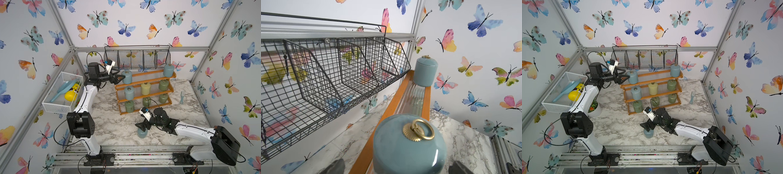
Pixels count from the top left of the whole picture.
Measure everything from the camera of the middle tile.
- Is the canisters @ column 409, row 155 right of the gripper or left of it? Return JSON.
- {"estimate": "right"}
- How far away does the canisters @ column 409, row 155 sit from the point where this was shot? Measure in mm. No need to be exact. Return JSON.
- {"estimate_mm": 100}
